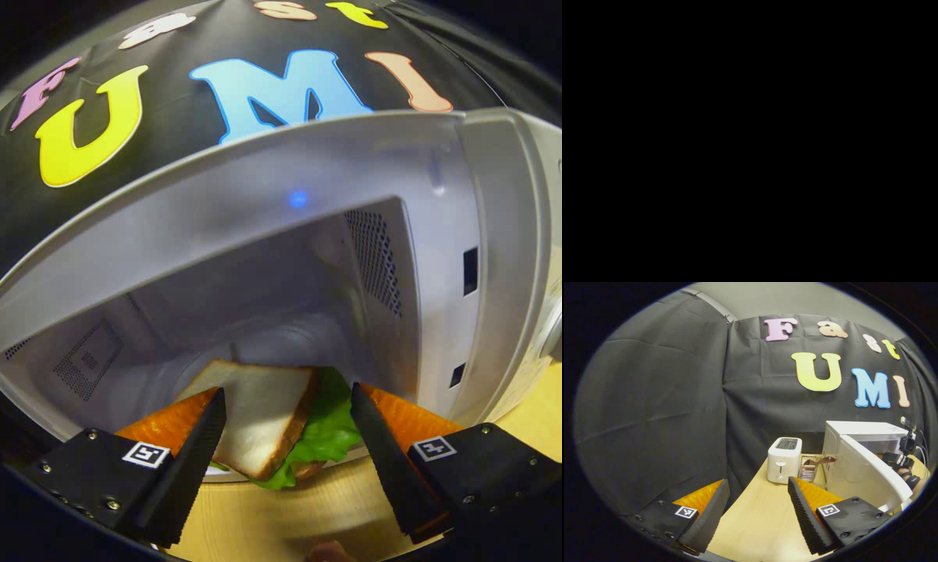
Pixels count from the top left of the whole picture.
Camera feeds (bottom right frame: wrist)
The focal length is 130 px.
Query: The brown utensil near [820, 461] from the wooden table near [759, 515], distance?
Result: 12.8in
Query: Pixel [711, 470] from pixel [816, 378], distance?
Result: 39.2in
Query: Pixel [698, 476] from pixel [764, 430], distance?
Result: 22.3in
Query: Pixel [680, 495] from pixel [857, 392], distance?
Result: 53.3in
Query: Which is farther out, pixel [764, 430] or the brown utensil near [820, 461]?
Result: Pixel [764, 430]
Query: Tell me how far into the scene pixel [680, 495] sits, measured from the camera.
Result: 19.8in
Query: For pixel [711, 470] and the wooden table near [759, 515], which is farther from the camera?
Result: Pixel [711, 470]
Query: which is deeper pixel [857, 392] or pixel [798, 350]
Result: Pixel [798, 350]
